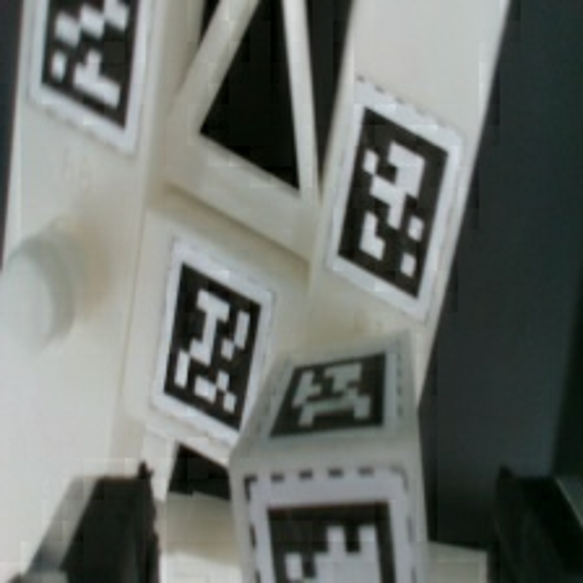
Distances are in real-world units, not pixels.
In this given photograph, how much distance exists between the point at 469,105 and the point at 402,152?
0.015 m

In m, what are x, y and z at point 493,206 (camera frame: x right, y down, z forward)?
(0.091, -0.021, 0.190)

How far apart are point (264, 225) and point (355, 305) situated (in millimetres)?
24

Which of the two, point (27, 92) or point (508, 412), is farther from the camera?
point (508, 412)

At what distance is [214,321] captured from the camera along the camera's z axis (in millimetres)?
95

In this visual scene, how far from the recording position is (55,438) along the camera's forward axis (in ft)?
0.326

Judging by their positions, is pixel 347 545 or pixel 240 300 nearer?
pixel 347 545

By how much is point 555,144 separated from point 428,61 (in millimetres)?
133

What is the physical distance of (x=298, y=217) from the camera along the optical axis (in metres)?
0.098

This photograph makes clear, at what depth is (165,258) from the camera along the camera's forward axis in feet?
0.306

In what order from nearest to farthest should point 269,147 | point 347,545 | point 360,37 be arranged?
point 347,545
point 360,37
point 269,147

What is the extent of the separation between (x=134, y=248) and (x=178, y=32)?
0.029 metres

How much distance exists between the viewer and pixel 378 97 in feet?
0.285

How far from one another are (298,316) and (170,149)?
3.7cm

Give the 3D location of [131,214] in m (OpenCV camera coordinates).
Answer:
(-0.037, -0.009, 0.092)

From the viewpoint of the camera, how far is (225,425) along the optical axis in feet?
0.324

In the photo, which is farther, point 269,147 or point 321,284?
point 269,147

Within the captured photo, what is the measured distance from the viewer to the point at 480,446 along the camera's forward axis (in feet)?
0.677

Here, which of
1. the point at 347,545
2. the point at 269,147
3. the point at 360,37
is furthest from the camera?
the point at 269,147

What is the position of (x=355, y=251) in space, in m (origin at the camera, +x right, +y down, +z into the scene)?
(0.013, -0.004, 0.091)

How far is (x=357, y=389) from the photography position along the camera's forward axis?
73 mm

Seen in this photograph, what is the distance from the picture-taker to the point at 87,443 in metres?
0.100

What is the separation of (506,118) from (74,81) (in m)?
0.171
